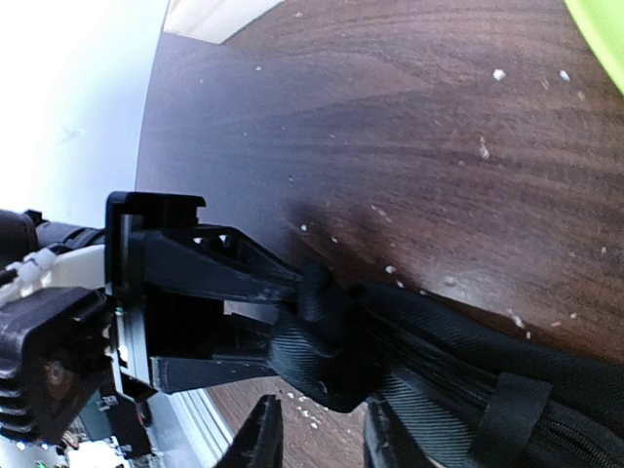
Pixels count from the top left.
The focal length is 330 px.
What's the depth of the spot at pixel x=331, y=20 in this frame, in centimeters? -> Maybe 14.4 centimeters.
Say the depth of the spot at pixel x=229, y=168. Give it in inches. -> Approximately 9.0 inches.
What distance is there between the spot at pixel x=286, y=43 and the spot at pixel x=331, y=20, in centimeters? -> roughly 4.0 centimeters
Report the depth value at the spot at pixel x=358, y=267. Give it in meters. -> 0.133 meters.
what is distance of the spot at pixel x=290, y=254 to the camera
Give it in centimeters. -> Close to 17.1 centimeters.
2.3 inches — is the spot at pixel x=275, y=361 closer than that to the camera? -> No.
